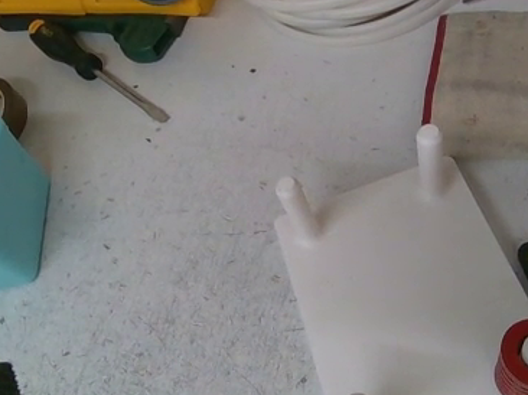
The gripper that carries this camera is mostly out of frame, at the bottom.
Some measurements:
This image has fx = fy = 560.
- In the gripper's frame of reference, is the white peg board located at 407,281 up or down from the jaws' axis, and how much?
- down: 120 mm
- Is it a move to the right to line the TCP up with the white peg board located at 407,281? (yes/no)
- yes
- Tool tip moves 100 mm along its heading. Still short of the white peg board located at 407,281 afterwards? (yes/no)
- yes
